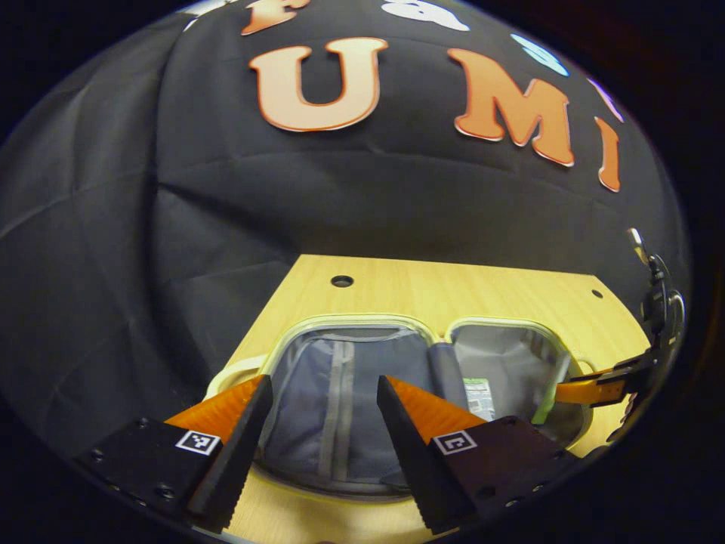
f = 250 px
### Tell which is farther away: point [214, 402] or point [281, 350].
Point [281, 350].

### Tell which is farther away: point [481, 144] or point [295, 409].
Point [481, 144].

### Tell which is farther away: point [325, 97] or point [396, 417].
Point [325, 97].

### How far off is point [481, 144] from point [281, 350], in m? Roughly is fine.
~0.64 m.

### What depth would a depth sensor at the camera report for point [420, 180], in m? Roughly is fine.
~0.53 m.

